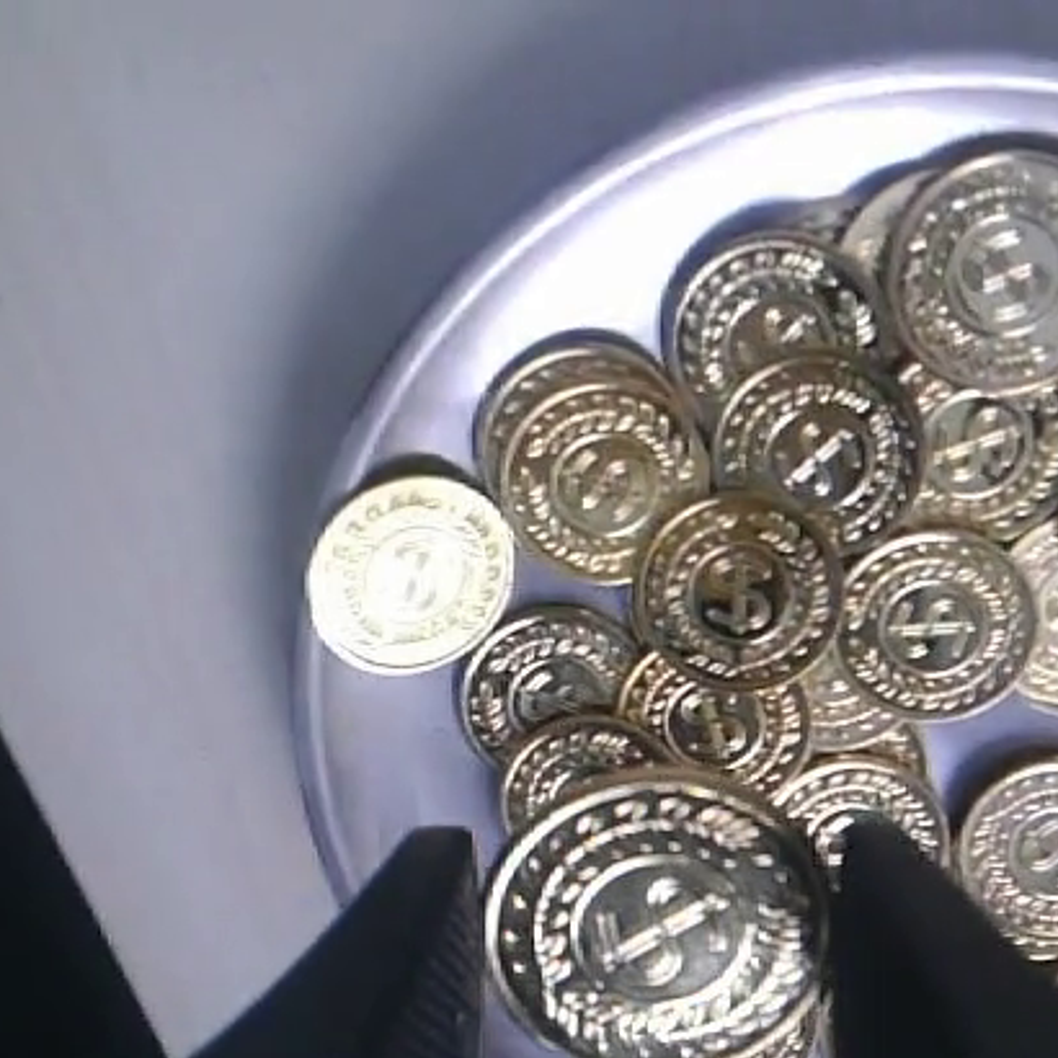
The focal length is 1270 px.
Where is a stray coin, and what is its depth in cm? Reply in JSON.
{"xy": [409, 566], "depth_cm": 20.3}
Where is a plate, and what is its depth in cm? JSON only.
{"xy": [522, 256], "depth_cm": 18.6}
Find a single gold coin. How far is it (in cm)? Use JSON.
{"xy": [654, 940], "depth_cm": 11.5}
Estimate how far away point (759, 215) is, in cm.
19.0
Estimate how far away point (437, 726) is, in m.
0.220
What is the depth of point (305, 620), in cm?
20.8
